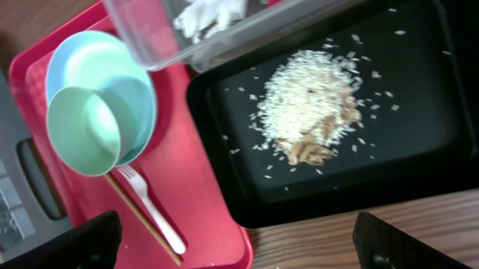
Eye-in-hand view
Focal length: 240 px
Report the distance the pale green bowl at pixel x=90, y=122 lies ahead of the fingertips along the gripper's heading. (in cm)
approximately 26 centimetres
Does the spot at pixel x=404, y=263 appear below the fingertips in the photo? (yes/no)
yes
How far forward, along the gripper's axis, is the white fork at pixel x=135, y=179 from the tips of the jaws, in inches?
approximately 9 inches
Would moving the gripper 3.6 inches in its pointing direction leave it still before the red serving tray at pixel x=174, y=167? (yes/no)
yes
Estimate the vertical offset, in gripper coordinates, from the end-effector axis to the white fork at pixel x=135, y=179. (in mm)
down: 138 millimetres
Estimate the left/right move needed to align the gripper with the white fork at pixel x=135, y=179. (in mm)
left: 151 millimetres
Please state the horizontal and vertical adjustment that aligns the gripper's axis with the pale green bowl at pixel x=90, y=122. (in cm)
left: 22 centimetres and down: 6 centimetres
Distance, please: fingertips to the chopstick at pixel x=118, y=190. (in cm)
approximately 33 centimetres
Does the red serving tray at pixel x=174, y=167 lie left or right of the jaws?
left
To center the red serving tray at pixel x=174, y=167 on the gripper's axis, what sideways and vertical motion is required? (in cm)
left: 9 centimetres and down: 11 centimetres
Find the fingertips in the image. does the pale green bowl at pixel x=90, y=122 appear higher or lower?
higher
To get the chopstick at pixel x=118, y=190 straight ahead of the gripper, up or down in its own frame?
down
